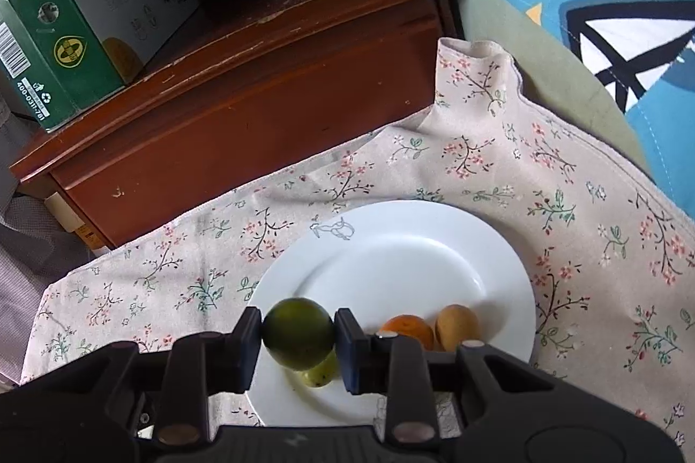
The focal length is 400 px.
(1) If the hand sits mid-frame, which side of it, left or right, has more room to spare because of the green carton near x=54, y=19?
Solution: right
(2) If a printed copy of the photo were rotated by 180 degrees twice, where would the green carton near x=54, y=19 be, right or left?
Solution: left
